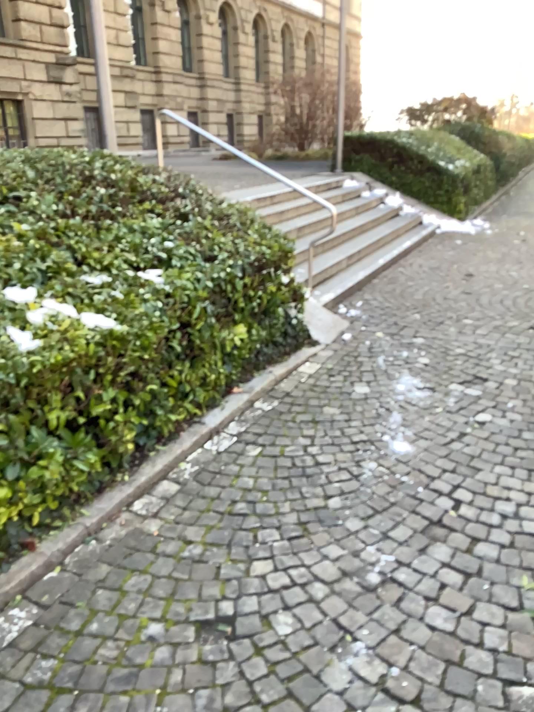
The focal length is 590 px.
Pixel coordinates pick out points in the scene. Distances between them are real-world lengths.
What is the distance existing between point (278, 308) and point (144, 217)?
1158 millimetres

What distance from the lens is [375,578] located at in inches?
89.0

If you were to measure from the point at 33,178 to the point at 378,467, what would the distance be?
276cm

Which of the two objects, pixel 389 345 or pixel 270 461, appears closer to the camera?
pixel 270 461

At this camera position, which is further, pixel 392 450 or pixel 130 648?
pixel 392 450

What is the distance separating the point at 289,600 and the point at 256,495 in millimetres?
720

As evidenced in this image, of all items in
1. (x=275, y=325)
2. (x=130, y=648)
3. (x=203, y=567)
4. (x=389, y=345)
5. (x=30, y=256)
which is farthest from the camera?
(x=389, y=345)

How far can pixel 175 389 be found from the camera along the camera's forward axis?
325 cm

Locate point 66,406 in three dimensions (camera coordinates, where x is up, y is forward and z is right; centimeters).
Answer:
(-25, 254, -86)

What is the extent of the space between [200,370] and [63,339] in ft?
3.39

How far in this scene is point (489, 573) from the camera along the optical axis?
229 centimetres

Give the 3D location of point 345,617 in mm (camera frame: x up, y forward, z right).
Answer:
(-953, 2074, 280)

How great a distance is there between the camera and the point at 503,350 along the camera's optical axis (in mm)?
4648

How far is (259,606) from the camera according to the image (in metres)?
2.14

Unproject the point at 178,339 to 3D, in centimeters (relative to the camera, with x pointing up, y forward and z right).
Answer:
(5, 328, -49)

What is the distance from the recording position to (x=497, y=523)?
260cm

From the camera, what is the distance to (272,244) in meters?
4.44

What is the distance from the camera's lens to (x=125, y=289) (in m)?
3.10

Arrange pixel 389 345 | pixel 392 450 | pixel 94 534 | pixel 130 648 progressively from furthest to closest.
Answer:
pixel 389 345
pixel 392 450
pixel 94 534
pixel 130 648

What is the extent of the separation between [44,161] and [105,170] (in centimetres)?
47

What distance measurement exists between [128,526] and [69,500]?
10.9 inches

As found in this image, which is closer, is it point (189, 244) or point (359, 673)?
point (359, 673)

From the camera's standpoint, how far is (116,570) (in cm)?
234
